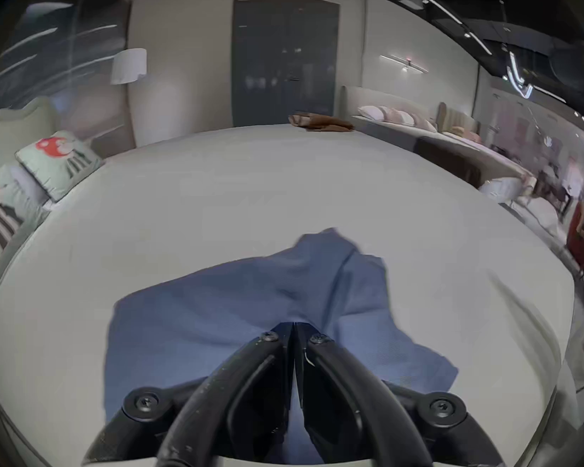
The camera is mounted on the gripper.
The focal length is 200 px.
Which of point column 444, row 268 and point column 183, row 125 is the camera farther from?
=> I think point column 183, row 125.
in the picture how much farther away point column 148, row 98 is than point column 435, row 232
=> Something like 1.47 m.
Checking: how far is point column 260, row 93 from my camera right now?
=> That's 2.23 m.
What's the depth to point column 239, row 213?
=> The camera is 0.29 m from point column 239, row 213.
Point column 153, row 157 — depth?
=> Roughly 0.63 m from the viewpoint.
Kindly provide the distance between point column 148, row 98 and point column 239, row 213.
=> ~2.81 m
